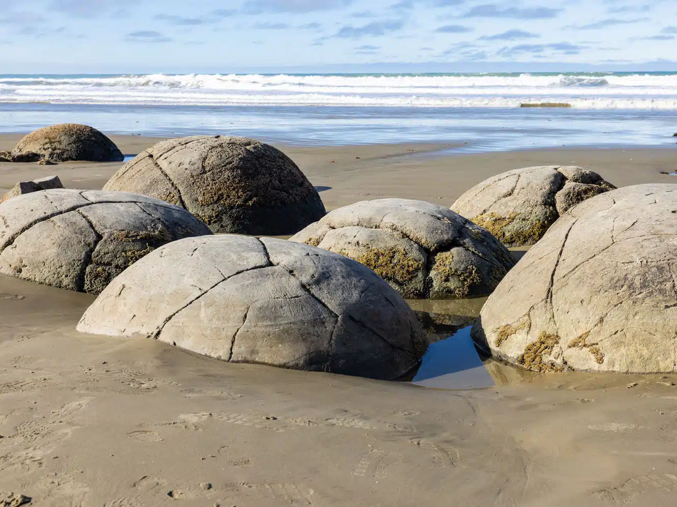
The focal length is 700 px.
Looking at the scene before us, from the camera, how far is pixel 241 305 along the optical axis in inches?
153

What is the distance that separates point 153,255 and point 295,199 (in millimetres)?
3985

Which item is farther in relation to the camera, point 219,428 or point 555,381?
point 555,381

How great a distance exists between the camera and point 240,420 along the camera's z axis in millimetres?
2967

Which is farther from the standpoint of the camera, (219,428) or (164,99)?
(164,99)

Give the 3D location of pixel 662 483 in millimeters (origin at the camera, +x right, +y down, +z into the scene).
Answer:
(1166, 831, 2500)

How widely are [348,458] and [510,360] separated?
197 centimetres

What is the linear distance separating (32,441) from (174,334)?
4.20 ft

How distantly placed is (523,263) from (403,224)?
128 centimetres

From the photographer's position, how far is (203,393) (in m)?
3.28

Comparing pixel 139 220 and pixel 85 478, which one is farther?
pixel 139 220

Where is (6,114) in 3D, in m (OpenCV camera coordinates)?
(-12.61, -5.29, 26.74)

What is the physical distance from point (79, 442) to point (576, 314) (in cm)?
280

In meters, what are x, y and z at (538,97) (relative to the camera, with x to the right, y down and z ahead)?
(9.91, -7.75, 34.54)

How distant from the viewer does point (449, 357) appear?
4618 mm

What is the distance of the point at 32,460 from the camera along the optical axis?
8.37 ft

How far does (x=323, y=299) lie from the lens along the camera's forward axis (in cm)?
403

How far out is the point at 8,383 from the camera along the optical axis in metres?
3.31

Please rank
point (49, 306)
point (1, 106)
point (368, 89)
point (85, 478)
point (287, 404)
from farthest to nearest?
point (368, 89)
point (1, 106)
point (49, 306)
point (287, 404)
point (85, 478)

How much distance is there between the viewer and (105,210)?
5.77 m

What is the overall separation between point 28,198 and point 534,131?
1616 cm

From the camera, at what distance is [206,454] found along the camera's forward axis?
2.63m

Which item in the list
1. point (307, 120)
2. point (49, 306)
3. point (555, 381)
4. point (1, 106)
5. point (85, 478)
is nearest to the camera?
point (85, 478)
